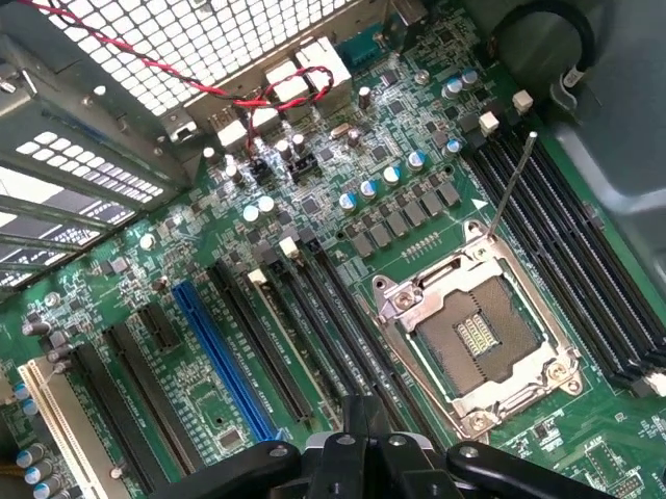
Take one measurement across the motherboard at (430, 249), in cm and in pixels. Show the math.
True size: about 28.2 cm
Endpoints: (91, 250), (627, 249)
Size in pixels = sqrt((627 - 91)^2 + (250 - 249)^2) = 536 px
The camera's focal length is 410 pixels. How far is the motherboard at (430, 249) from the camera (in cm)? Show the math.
Distance = focal length * true size / size in pixels = 410 * 28.2 / 536 = 21.6 cm
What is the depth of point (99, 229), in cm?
20.5
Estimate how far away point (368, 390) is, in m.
0.208
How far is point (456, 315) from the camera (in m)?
0.208
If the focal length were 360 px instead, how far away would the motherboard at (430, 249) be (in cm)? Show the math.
Distance = focal length * true size / size in pixels = 360 * 28.2 / 536 = 18.9 cm
